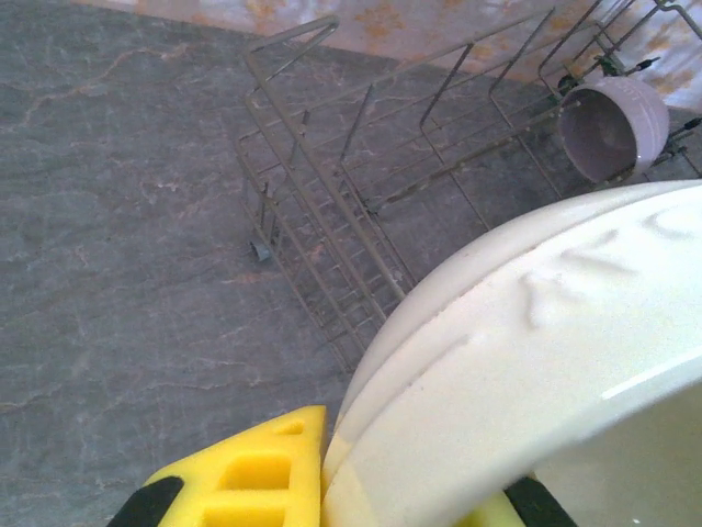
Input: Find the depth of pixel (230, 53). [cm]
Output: 51.0
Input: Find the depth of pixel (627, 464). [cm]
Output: 11.3
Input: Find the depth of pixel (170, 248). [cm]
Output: 43.0
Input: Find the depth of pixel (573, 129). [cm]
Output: 49.8
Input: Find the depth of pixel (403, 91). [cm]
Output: 54.5
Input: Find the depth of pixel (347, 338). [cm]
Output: 44.1
